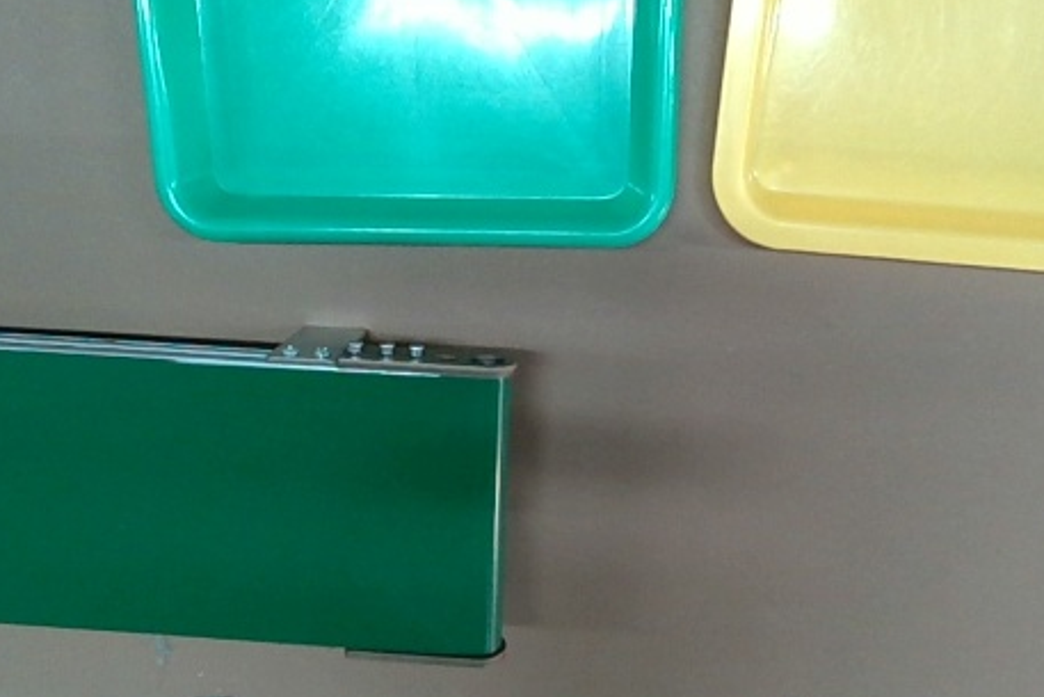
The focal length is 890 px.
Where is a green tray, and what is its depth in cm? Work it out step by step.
Position in the image: (412, 46)
Edges: (142, 50), (677, 50)
Apparent size = 677 - 142 = 535 px
True size ~ 25.0 cm
Distance = focal length * true size / apparent size = 890 * 25.0 / 535 = 41.6 cm
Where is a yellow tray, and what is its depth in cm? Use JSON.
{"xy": [1001, 60], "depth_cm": 41.9}
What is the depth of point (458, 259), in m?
0.460
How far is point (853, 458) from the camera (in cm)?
48.6
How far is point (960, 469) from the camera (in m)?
0.486
